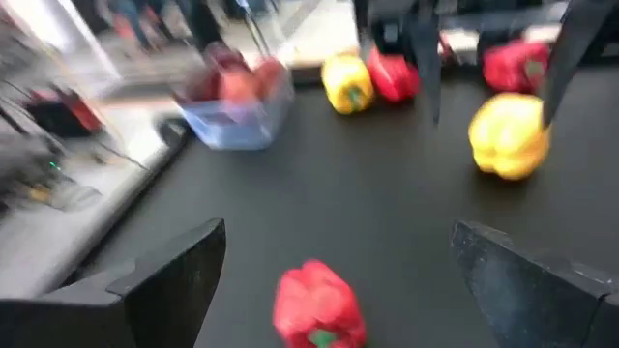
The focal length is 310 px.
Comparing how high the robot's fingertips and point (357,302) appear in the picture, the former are higher.
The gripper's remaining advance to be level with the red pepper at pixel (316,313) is 8.6 cm.
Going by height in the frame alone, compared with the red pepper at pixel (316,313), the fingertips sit higher.
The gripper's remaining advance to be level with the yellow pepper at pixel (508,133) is 22.1 cm.
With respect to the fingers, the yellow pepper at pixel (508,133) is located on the right.
